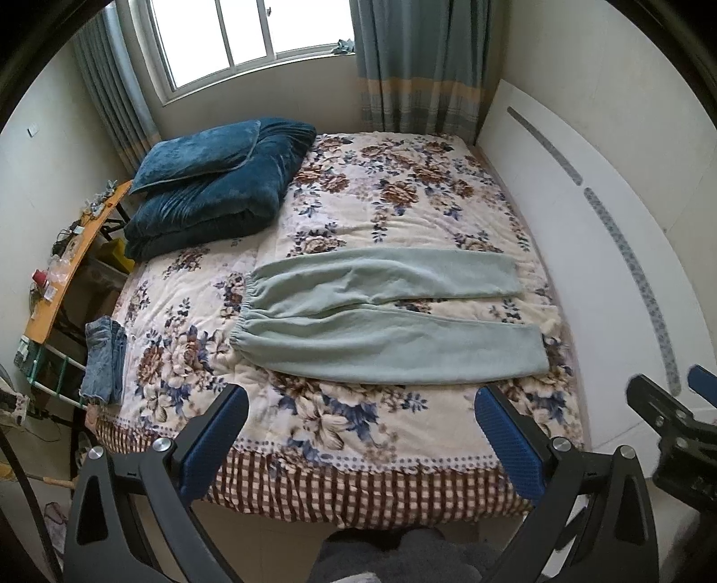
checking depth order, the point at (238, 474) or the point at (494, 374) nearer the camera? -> the point at (238, 474)
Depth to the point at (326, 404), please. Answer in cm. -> 69.1cm
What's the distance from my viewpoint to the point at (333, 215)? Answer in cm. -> 105.9cm
